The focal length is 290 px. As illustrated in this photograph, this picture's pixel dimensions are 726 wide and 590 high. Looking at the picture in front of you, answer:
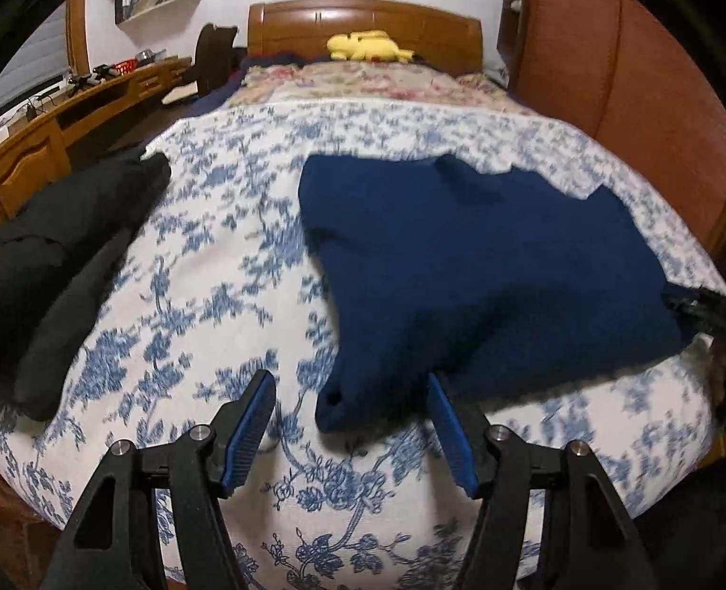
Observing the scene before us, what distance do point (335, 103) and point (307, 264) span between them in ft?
1.942

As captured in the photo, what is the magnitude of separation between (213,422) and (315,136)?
0.457 meters

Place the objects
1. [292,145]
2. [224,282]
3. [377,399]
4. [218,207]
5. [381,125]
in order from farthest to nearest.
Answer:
[381,125] > [292,145] > [218,207] > [224,282] > [377,399]

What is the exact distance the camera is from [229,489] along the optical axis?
5.7 centimetres

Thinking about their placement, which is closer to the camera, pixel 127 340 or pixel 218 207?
pixel 127 340

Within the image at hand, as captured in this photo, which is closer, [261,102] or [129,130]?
[261,102]

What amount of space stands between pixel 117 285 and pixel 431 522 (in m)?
0.291

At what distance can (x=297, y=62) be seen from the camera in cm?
113.1

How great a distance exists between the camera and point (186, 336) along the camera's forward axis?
0.159 metres

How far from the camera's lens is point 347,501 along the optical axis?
0.101m

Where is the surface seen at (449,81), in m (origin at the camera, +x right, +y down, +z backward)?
(0.435, -1.046, -1.102)

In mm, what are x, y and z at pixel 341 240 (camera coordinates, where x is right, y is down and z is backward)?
(-14, -37, -195)

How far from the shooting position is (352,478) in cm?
10.8

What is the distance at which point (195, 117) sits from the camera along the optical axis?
22.70 inches

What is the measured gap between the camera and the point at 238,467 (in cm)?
6.7

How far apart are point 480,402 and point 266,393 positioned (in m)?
0.105

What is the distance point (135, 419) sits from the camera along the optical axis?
11.3cm
